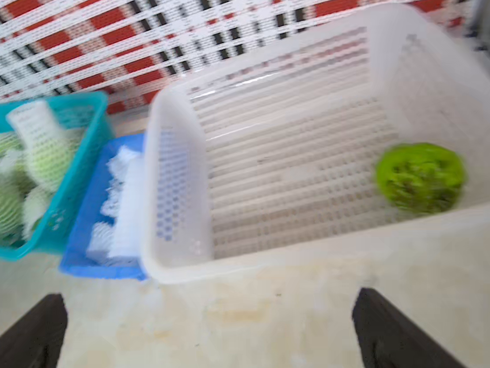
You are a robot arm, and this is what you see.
Q: Would the hand remain short of the small blue tray seen at (75, 265) following a 0.09 meters forward move along its axis? (Y/N)
A: Y.
Q: Which way to the small blue tray seen at (75, 265) from the tool tip, left or right?
A: Left.
